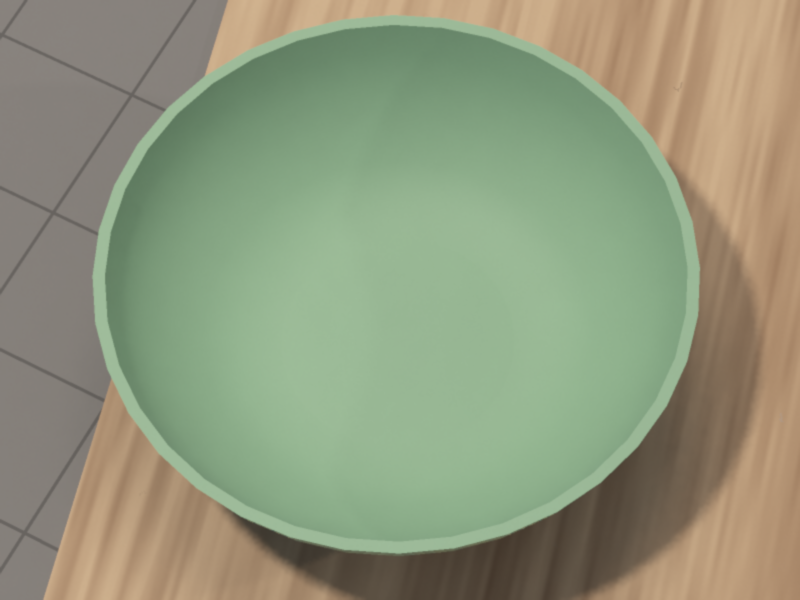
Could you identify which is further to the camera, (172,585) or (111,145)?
(111,145)

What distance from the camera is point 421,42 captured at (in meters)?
0.795

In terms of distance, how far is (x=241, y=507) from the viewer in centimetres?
73.1

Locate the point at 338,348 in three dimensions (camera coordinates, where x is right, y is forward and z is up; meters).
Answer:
(-0.016, 0.792, -0.012)

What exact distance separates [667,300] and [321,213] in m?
0.099

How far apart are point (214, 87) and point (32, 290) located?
2.93 inches

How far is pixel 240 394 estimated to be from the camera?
78.4cm

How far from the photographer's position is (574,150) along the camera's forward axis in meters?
0.794

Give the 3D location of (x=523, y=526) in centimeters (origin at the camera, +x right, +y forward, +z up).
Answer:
(2.9, 72.8, -5.4)

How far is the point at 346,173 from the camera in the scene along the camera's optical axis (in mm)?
809

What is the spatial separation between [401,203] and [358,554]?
9.8 cm

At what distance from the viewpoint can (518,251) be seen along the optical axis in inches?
31.64

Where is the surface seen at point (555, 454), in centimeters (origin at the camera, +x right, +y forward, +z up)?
(3.9, 76.7, -3.8)

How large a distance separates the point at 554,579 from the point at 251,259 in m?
0.116

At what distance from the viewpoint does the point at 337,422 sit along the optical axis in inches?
30.80

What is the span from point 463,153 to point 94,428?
4.73 inches

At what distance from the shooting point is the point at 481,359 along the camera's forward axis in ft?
2.592

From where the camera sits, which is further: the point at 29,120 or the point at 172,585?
the point at 29,120

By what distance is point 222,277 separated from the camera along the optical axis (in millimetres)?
796

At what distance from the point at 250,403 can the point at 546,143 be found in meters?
0.102
